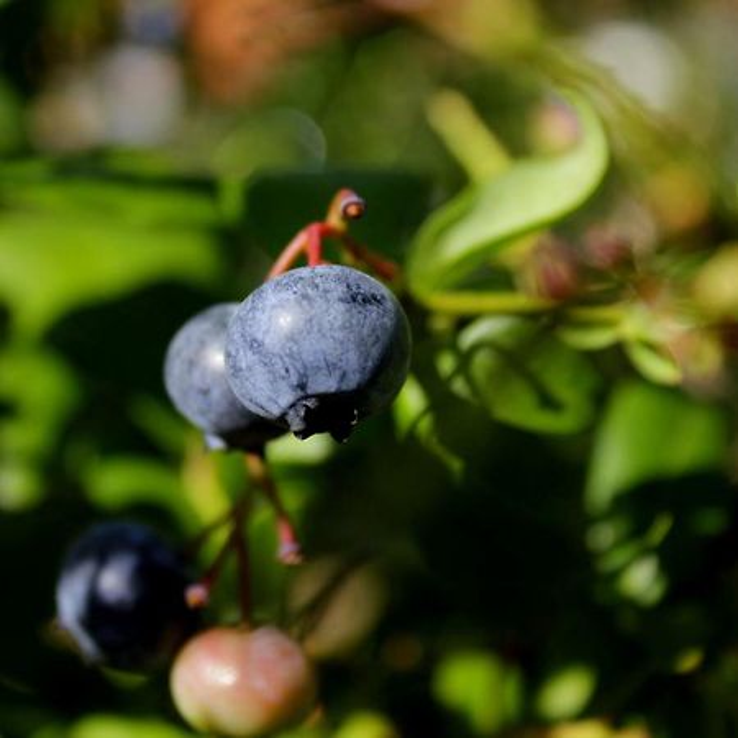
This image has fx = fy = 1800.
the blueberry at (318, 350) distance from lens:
12.0 centimeters
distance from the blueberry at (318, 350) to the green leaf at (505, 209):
3.2 centimeters
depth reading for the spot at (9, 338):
18.3 centimeters
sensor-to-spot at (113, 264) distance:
18.4 centimeters
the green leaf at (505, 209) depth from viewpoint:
14.7 centimeters
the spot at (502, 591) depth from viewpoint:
16.4 centimeters
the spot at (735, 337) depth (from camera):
15.6 centimeters
